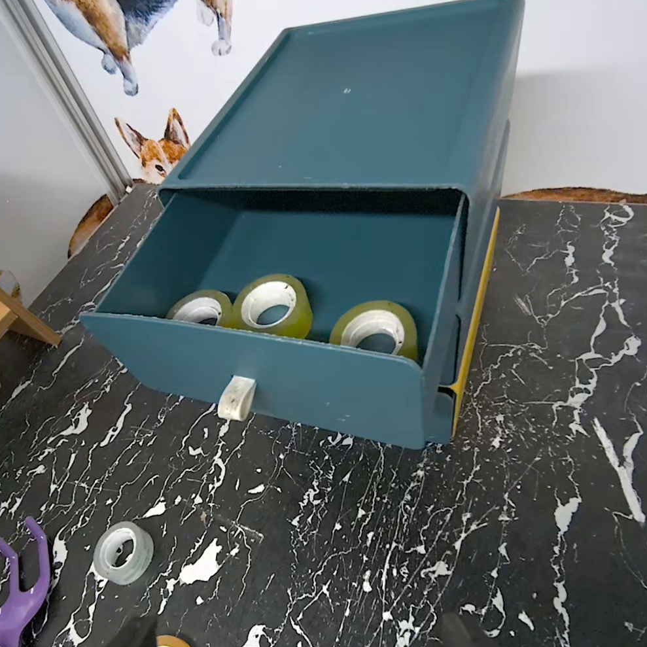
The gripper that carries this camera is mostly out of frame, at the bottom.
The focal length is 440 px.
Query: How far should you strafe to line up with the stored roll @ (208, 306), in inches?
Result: Left by 2.5 in
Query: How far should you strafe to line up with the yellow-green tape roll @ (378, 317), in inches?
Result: Right by 1.6 in
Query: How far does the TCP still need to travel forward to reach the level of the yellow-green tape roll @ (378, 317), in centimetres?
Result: 17.3 cm
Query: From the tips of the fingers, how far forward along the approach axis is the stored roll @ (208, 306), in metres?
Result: 0.221 m
